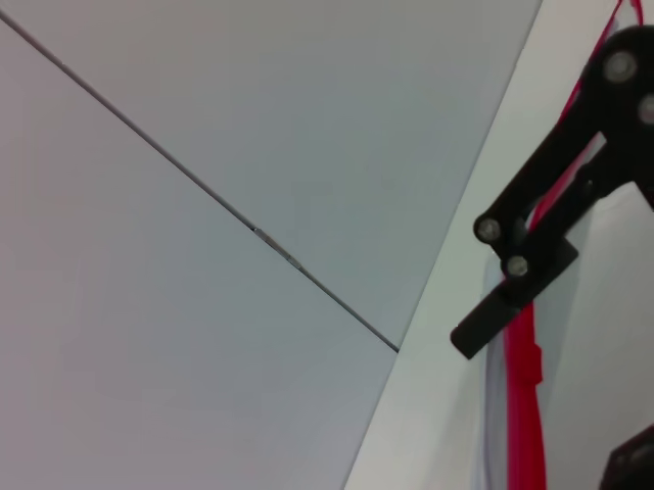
- What distance separates the surface at (99, 254) from the camera, in cm? Just the number.
= 33
- Which is the far one, the surface at (251, 198) or the surface at (128, 210)?
= surface at (251, 198)
- What's the depth of the surface at (27, 470) in this frame, in cm? Just the number.
= 31
- Camera distance of the surface at (216, 113), in cm? Just the number.
= 37
- Next, the distance between the surface at (128, 210) and the surface at (99, 254). Measure in cm. Just the number.
= 3
- Could you estimate how far the surface at (250, 270) is from the camera, in cm? Just the number.
= 39
- How far is the surface at (322, 336) from where the picture was taken, in cm? Just the number.
= 44
